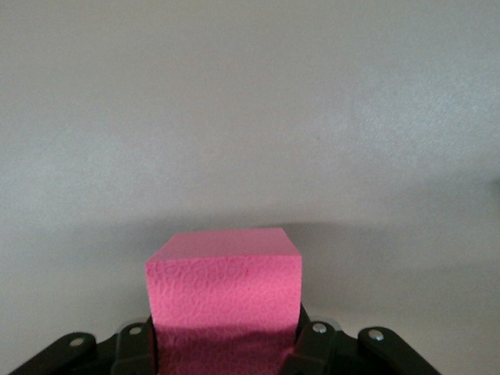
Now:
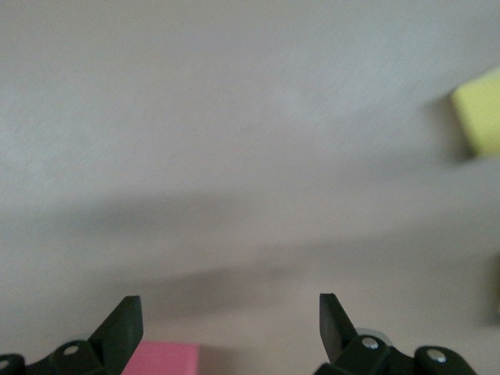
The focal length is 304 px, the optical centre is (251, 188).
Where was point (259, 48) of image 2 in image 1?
[282, 126]
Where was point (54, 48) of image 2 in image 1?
[81, 128]
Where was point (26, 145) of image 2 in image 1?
[50, 220]
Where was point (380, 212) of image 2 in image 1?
[427, 321]
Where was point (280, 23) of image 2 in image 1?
[306, 99]
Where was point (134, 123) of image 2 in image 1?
[150, 202]
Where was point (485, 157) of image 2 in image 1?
out of view
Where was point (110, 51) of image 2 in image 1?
[130, 130]
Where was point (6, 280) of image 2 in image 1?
[21, 352]
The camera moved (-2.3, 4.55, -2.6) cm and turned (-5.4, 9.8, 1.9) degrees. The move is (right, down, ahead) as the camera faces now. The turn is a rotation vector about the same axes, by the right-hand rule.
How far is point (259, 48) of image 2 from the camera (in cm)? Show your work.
Match in image 1: (282, 126)
Lens distortion: small
With the camera's turn undone = (282, 126) rotated by (5.4, -9.8, -1.9) degrees = (227, 95)
Shift in y = 95 - 48 = 47 px
Pixels from centre = 95 - 188 = -93 px
Depth = (focal length × move down - pixels from centre × move ahead) / shift = (304 × 4.55 - (-93) × (-2.6)) / 47 = (1383.2 - 241.8) / 47 = 1141.4 / 47 = 24.3 cm
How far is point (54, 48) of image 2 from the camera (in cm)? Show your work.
Match in image 1: (81, 128)
Lens distortion: small
With the camera's turn undone = (81, 128) rotated by (5.4, -9.8, -1.9) degrees = (-4, 95)
Shift in x = -4 - 54 = -58 px
Pixels from centre = -4 - 251 = -255 px
Depth = (focal length × move right - pixels from centre × move ahead) / shift = (304 × (-2.3) - (-255) × (-2.6)) / (-58) = (-699.2 - 663) / (-58) = -1362.2 / (-58) = 23.5 cm
